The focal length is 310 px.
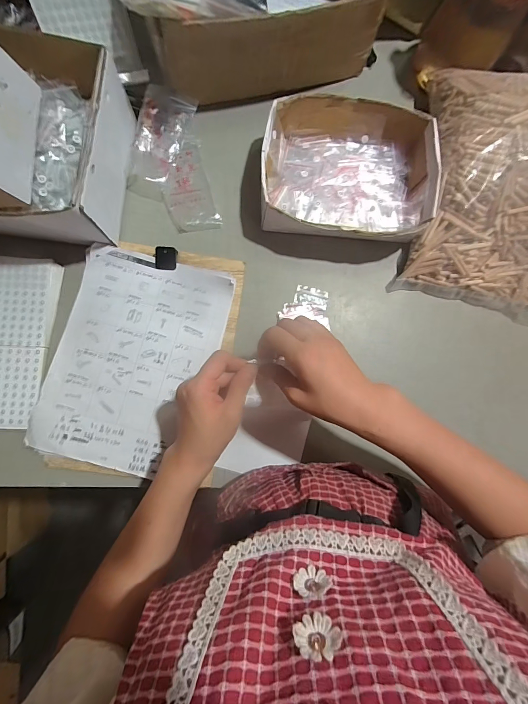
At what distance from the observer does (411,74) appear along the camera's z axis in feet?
1.758

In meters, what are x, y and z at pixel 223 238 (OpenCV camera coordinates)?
(-0.061, -0.169, 0.464)

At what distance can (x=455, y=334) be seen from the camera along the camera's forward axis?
18.92 inches

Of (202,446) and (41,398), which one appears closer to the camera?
(202,446)

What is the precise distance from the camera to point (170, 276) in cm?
44.4

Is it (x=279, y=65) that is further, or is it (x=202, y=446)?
(x=279, y=65)

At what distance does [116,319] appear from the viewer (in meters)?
0.431

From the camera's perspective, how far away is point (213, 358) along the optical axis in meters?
0.341

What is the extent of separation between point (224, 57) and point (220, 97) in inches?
2.28

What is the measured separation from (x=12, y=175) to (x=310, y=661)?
517 millimetres

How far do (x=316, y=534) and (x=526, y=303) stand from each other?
0.485 meters

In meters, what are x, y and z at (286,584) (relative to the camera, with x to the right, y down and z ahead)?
(0.016, 0.161, 0.215)

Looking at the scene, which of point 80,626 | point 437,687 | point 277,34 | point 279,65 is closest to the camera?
point 437,687

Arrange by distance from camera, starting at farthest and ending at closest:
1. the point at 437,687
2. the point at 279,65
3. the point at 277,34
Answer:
the point at 279,65
the point at 277,34
the point at 437,687

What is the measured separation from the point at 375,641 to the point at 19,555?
4.397 ft

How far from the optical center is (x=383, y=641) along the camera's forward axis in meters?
0.175

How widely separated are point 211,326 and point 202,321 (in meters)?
0.014

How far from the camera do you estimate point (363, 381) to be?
0.311 m

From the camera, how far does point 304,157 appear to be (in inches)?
18.71

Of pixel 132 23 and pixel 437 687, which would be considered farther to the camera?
pixel 132 23

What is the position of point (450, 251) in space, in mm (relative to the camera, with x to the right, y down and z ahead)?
(264, -142, 438)

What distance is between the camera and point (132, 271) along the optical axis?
439 millimetres

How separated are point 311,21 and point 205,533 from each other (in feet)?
2.227
